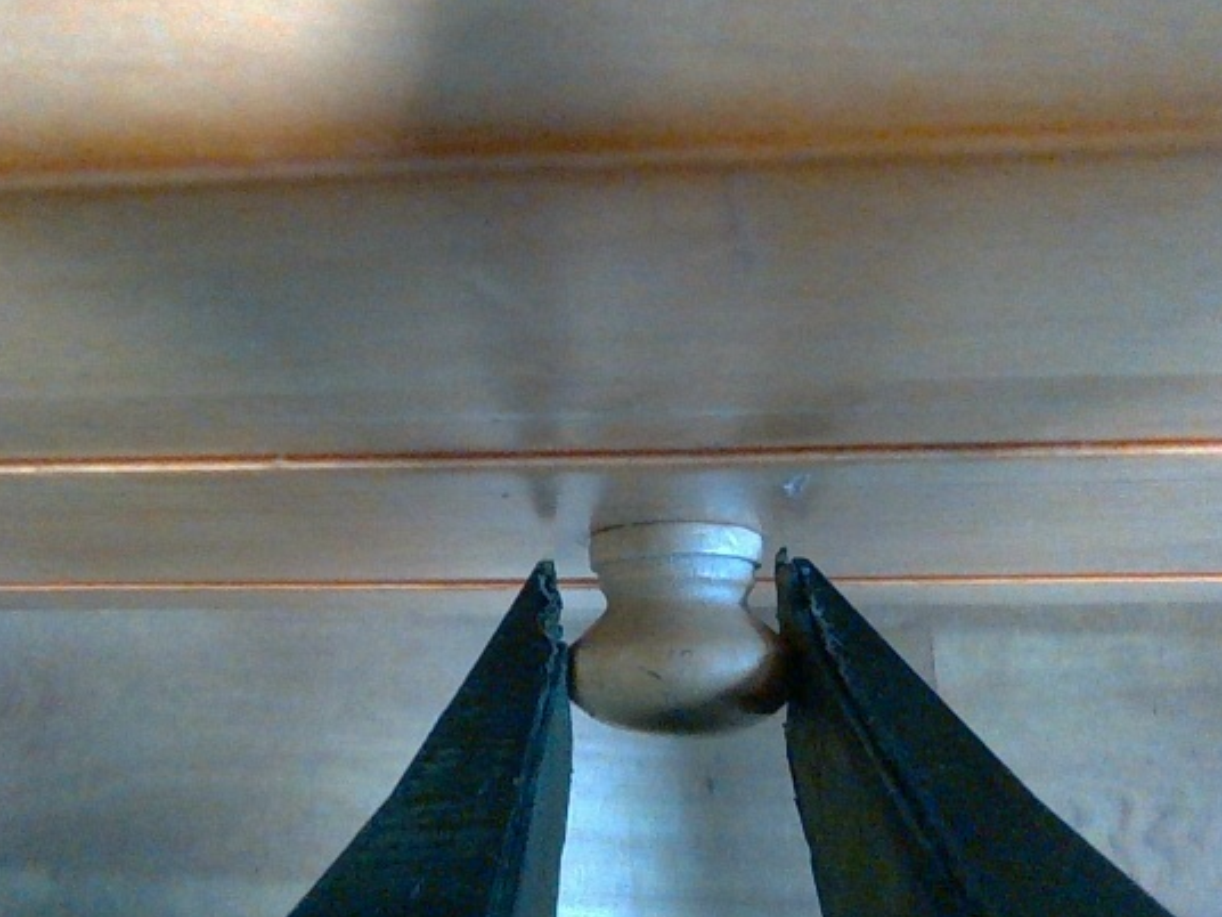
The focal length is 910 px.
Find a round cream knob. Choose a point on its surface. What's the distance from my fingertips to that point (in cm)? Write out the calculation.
Where the fingertips would meet: at (647, 591), depth ≈ 10.0 cm
Round cream knob: at (678, 660), depth ≈ 8.5 cm
Ahead = object depth - fingertip depth = 8.5 - 10.0 = -1.5 cm
Right of the fingertips ≈ 0.2 cm
Down from the fingertips ≈ 0.3 cm
Distance = √(ahead² + right² + down²) = √((-1.5)² + 0.2² + 0.3²) = 1.5 cm
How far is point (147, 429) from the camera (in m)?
0.073
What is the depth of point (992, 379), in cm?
6.5
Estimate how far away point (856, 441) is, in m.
0.078
